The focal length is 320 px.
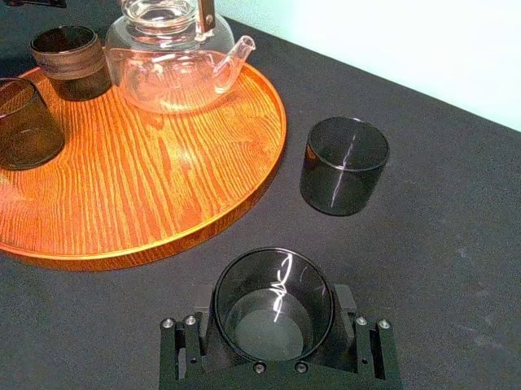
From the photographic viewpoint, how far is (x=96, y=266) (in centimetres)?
23.7

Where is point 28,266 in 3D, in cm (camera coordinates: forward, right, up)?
(24.4, -17.9, -5.2)

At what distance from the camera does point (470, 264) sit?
0.827 feet

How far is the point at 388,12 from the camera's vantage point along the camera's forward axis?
385 mm

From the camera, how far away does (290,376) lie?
0.399 ft

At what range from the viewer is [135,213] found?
27.4 centimetres

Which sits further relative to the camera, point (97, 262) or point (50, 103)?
point (50, 103)

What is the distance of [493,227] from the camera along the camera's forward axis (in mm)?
276

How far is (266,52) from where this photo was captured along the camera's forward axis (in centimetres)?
46.6

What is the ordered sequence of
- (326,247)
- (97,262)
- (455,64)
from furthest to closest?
(455,64)
(326,247)
(97,262)

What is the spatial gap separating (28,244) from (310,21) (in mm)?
439

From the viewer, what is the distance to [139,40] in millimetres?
314

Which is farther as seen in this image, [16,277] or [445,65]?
[445,65]

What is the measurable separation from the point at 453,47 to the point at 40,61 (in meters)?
0.454

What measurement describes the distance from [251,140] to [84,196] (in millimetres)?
167

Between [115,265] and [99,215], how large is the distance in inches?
2.25

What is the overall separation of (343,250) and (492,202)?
0.511ft

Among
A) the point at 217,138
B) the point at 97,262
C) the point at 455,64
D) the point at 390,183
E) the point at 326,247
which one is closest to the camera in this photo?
the point at 97,262

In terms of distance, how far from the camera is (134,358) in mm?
205

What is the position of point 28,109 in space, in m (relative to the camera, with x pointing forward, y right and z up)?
(0.274, -0.202, 0.078)

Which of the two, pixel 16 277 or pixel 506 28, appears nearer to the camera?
pixel 16 277

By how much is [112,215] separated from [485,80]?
1.376 ft

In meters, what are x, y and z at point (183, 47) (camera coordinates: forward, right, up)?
(0.312, -0.077, 0.150)
